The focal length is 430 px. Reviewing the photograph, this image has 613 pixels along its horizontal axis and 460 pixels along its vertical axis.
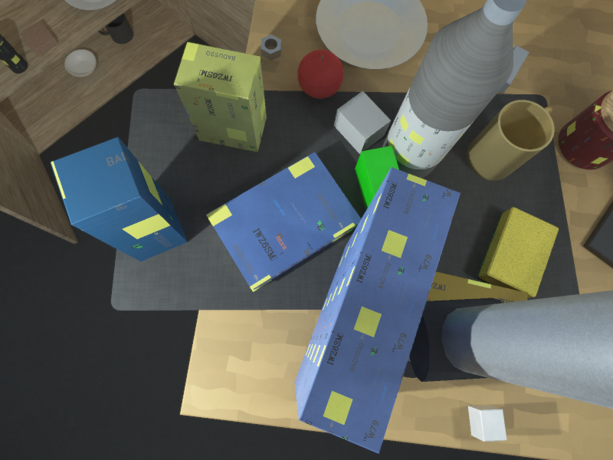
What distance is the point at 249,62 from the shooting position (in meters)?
0.52

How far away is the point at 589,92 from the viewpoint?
0.71 m

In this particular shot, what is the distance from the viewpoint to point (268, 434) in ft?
4.63

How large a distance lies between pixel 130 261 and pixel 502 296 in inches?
20.28

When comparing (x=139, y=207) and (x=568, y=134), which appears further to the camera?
(x=568, y=134)

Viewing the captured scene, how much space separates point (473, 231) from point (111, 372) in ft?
4.29

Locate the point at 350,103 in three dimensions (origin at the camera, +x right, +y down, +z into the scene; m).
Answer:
(0.065, -0.185, 0.626)

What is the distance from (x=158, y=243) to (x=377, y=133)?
348 mm

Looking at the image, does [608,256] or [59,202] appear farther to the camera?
[59,202]

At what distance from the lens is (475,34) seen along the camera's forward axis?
39.2cm

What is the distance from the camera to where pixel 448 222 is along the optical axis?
0.33 m

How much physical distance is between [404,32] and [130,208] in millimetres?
542

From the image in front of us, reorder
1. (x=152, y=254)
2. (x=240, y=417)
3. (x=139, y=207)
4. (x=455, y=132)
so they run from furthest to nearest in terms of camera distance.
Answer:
(x=152, y=254)
(x=240, y=417)
(x=455, y=132)
(x=139, y=207)

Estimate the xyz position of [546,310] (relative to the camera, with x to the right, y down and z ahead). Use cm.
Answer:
(13.0, 4.4, 23.0)

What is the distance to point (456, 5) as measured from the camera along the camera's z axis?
2.433 ft

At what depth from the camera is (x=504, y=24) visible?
1.225ft

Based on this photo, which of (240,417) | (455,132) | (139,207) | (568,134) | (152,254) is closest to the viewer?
(139,207)

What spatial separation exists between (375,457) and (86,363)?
102.1cm

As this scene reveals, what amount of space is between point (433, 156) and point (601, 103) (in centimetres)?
25.4

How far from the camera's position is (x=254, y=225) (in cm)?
59.8

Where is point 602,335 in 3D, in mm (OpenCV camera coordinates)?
(125, 45, 180)

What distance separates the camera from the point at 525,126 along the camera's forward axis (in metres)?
0.62
